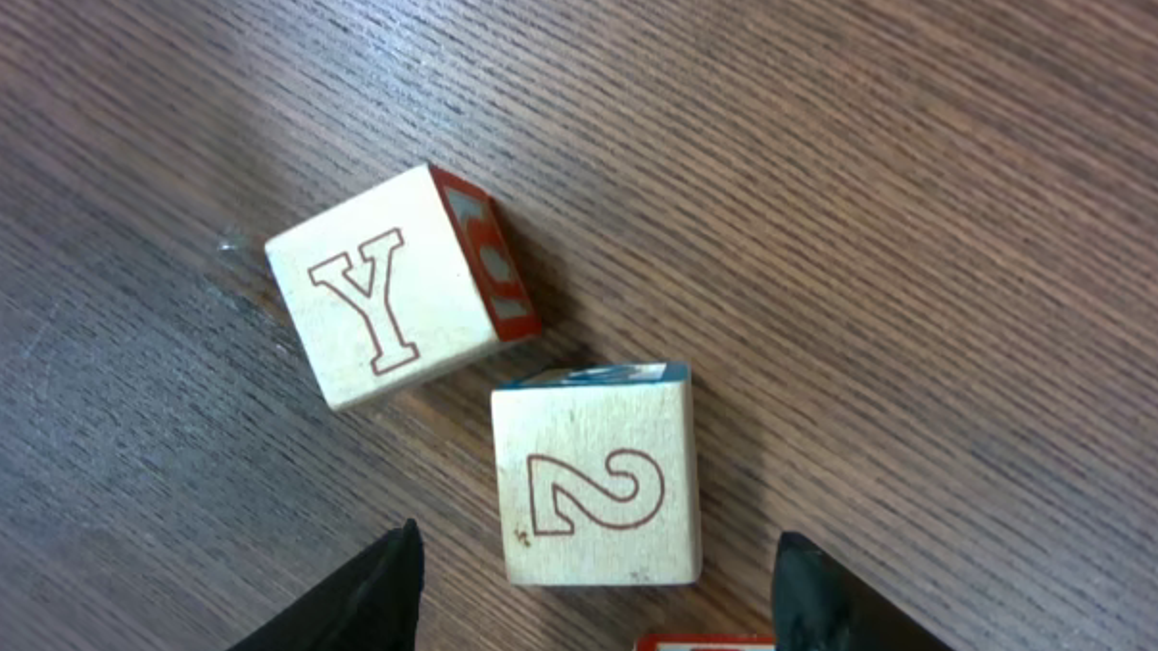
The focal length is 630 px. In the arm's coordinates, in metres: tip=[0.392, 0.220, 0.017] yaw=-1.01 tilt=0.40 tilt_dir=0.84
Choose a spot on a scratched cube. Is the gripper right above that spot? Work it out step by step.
Scratched cube: pixel (400, 285)
Where the gripper would land: (595, 561)
Error right in the image ≈ -0.029 m
Error up in the image ≈ 0.042 m
Image right, in the arm's axes = (cos(yaw), sin(yaw)) = (cos(-1.01), sin(-1.01)) = (0.532, -0.847)
Image up, in the arm's axes = (-sin(yaw), cos(yaw)) = (0.847, 0.532)
Move = error right * image right + error up * image up = -0.029 * (0.532, -0.847) + 0.042 * (0.847, 0.532) = (0.020, 0.047) m
New position = tip + move = (0.392, 0.220) + (0.020, 0.047) = (0.412, 0.267) m
Length of the move = sqrt(0.020^2 + 0.047^2) = 0.051 m
Lined up (within 0.02 m)? 0.051 >= 0.02, so no
